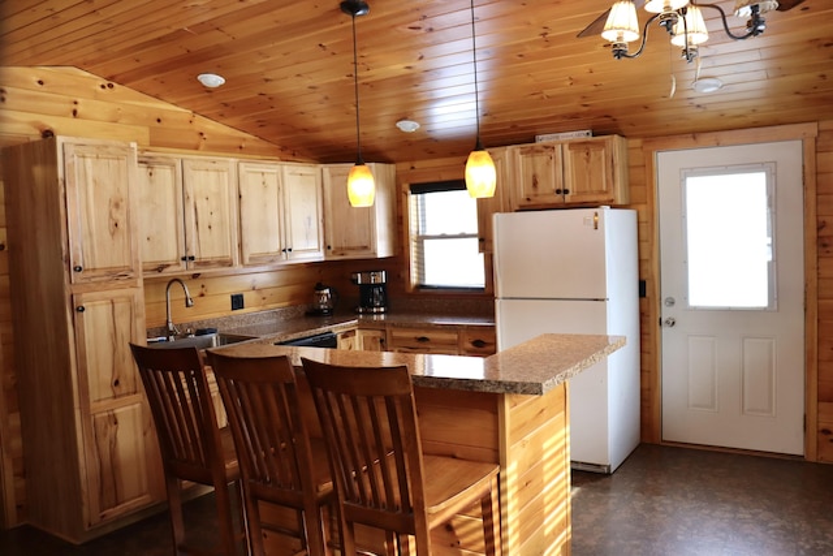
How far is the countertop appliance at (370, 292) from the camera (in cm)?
532.8
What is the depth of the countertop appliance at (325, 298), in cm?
527.9
